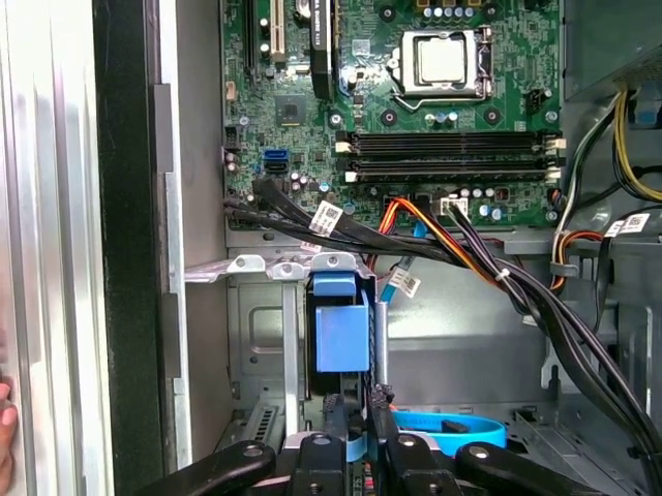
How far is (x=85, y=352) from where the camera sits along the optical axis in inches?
12.72

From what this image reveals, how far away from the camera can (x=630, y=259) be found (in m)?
0.23

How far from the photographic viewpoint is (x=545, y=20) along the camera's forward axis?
0.29 meters

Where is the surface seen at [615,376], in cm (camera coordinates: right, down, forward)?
(14.5, 6.3, 20.6)

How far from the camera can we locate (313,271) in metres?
0.16

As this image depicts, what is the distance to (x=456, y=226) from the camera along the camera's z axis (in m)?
0.28

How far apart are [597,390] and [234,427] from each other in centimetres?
23.3

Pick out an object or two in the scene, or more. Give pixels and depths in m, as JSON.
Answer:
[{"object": "disk", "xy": [341, 337], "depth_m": 0.162}]

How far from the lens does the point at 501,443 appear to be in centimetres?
17.2

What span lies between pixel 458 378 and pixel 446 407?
0.03 m

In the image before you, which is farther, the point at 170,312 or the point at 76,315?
the point at 76,315

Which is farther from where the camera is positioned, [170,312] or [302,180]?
[302,180]

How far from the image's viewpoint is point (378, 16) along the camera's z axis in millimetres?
294

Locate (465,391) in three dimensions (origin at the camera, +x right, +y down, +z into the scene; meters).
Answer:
(0.107, 0.110, 0.323)

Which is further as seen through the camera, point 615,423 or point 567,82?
point 567,82

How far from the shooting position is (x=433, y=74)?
29.0 cm

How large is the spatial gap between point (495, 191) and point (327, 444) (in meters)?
0.24

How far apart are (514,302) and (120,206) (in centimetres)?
21.6
